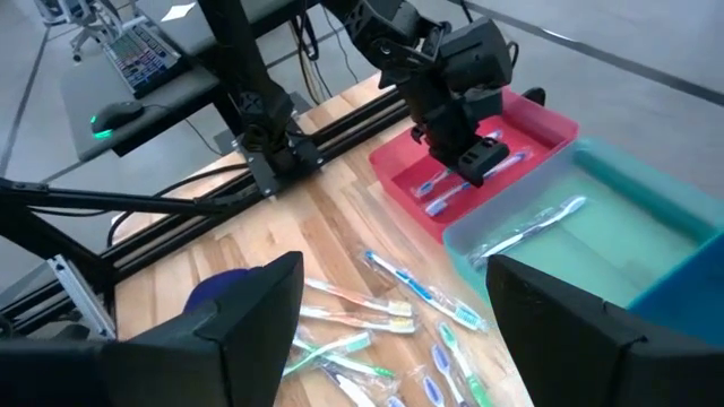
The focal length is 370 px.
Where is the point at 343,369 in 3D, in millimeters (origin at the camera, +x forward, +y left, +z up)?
(443, 22, -198)

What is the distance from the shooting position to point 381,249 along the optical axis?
53.8 cm

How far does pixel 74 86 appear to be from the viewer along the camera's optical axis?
1053 millimetres

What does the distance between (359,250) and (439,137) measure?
0.199m

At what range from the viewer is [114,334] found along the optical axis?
22.00 inches

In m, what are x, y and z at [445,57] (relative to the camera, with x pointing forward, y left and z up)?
(0.415, -0.094, 0.168)

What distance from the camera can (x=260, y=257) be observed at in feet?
1.920

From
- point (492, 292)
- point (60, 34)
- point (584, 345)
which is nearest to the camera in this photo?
point (584, 345)

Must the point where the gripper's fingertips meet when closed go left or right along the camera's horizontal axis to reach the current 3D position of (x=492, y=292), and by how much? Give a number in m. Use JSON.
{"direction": "right", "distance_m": 0.026}

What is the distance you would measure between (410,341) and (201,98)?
74.6 cm

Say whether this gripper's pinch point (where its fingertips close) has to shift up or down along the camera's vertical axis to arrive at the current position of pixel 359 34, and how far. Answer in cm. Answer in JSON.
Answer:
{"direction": "up", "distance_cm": 20.7}

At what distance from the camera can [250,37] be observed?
497mm

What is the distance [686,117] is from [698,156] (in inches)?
9.66

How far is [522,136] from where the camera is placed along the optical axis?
23.49 inches

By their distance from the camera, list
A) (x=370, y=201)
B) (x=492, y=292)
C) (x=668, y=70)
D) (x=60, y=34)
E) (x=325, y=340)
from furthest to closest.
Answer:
1. (x=60, y=34)
2. (x=668, y=70)
3. (x=370, y=201)
4. (x=325, y=340)
5. (x=492, y=292)

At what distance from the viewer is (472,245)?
0.489 meters

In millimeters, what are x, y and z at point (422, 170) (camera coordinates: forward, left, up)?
(610, -101, 58)

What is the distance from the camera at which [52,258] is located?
542mm

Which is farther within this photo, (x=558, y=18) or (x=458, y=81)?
(x=558, y=18)

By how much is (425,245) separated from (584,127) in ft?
5.149

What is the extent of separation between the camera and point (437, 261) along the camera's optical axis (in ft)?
1.650

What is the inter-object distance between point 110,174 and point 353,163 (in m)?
2.318

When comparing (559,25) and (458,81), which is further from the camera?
(559,25)

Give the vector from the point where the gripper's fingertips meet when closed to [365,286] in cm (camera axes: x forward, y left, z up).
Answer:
(39.7, 0.5, -9.4)

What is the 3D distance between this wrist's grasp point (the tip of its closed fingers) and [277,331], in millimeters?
41

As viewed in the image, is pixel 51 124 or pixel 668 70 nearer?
pixel 668 70

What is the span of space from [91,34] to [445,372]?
15.280 ft
